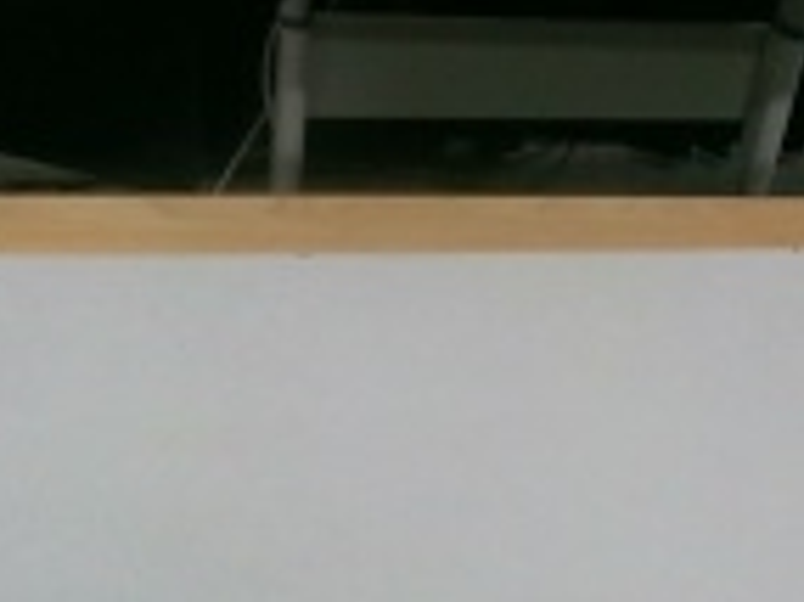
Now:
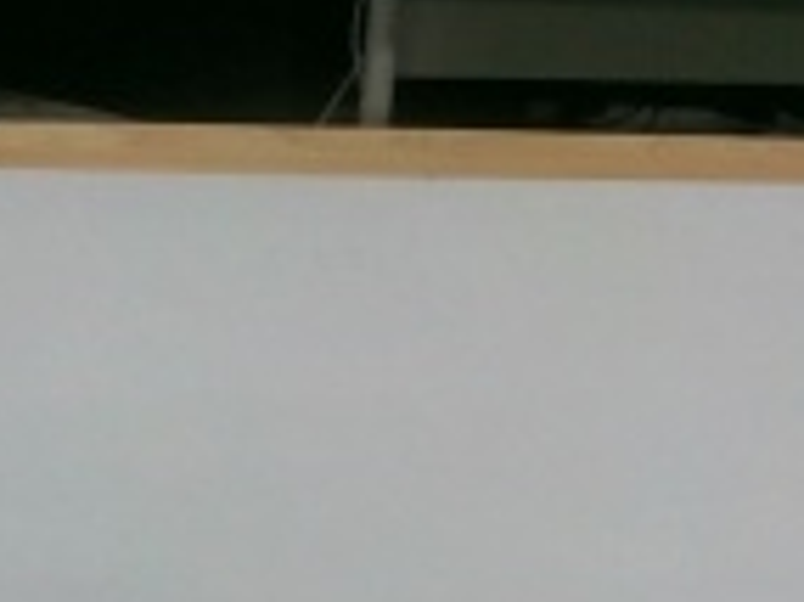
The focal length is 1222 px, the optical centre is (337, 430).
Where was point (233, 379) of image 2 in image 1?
[72, 495]
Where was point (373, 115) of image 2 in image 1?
[285, 157]
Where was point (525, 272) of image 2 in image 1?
[399, 358]
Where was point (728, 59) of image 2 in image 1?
[636, 97]
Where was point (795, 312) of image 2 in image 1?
[682, 394]
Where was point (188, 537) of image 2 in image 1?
out of view
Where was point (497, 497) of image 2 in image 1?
out of view
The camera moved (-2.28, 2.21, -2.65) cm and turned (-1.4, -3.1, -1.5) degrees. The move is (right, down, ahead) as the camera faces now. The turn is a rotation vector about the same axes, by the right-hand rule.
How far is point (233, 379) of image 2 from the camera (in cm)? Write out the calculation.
Match in image 1: (72, 495)
Lens distortion: small
Corrected for the turn = (72, 495) rotated by (1.4, 3.1, 1.5) degrees = (139, 459)
Parallax in x = 139 − 233 = -94 px
Pixels from centre = 139 − 337 = -198 px
Depth = (focal length × move right − pixels from centre × move ahead) / parallax = (1222 × (-2.28) − (-198) × (-2.65)) / (-94) = (-2786.16 − 524.7) / (-94) = -3310.86 / (-94) = 35.2 cm
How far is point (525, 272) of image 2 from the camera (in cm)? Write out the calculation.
Match in image 1: (399, 358)
Lens distortion: small
Corrected for the turn = (399, 358) rotated by (1.4, 3.1, 1.5) degrees = (468, 330)
Parallax in y = 330 − 272 = 58 px
Pixels from centre = 330 − 430 = -100 px
Depth = (focal length × move down − pixels from centre × move ahead) / parallax = (1222 × 2.21 − (-100) × (-2.65)) / 58 = (2700.62 − 265) / 58 = 2435.62 / 58 = 42.0 cm
